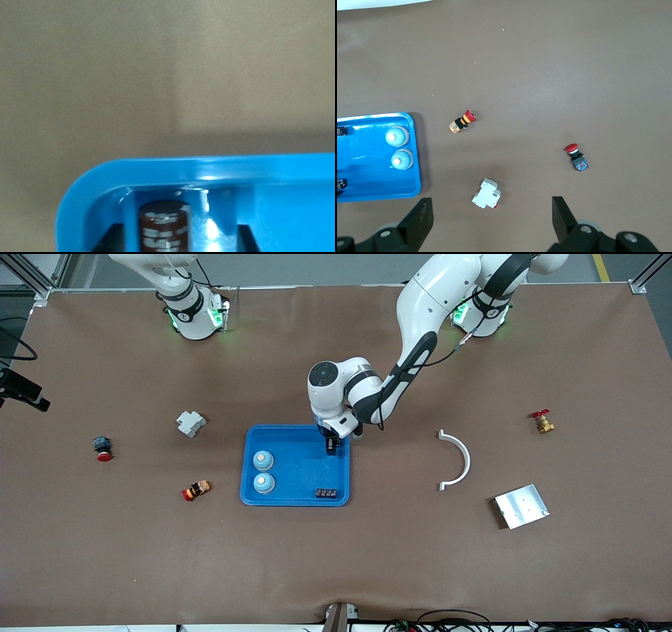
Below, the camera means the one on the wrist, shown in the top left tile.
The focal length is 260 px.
Q: Tell me the sideways offset of the electrolytic capacitor at pixel (165, 250) relative to the end effector. (Unit: centimetres) Tell me briefly.
A: About 0.5 centimeters to the left, I think.
